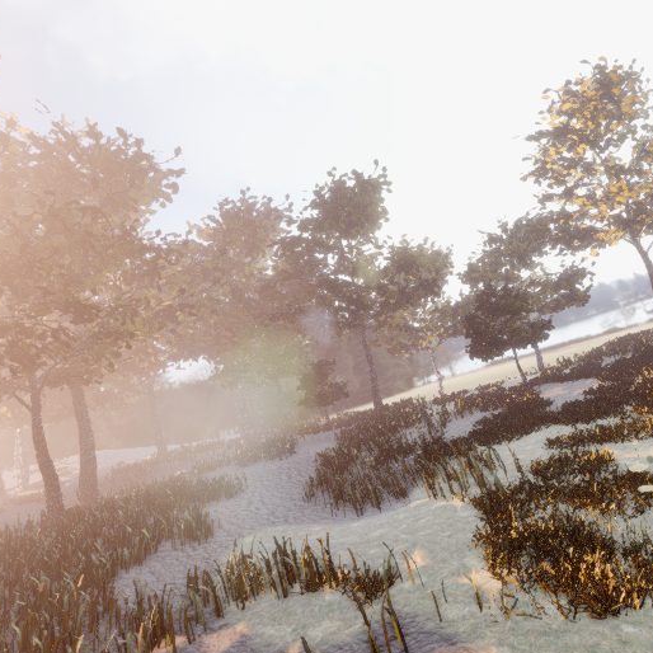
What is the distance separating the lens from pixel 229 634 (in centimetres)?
1083

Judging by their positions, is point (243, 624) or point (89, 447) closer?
point (243, 624)

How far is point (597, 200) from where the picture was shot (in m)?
43.2

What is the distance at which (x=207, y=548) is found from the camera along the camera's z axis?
18287 mm

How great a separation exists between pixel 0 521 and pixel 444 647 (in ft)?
140

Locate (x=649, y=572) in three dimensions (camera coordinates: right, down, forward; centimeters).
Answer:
(637, 479, 808)

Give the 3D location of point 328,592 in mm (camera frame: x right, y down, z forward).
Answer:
(87, 6922, 11286)

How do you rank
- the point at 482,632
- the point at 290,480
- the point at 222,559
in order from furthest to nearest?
the point at 290,480, the point at 222,559, the point at 482,632

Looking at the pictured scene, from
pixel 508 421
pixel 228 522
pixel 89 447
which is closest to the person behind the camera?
pixel 228 522

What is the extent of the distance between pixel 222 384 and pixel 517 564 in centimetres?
5881

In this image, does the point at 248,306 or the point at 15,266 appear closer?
the point at 15,266

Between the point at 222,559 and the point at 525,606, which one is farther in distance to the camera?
the point at 222,559

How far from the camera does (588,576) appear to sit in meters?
8.27

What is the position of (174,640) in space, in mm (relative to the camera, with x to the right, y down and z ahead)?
(-3608, 7488, 10622)

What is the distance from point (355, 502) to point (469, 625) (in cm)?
1158

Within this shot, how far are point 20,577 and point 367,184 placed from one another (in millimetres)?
40560

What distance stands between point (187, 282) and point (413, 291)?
2425 cm

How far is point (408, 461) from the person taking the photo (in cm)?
2120

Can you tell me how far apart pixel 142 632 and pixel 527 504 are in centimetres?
1107

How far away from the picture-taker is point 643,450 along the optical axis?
13912 mm

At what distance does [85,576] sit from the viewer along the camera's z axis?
15828mm

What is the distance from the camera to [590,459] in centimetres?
1452

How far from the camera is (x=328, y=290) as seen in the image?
1458 inches
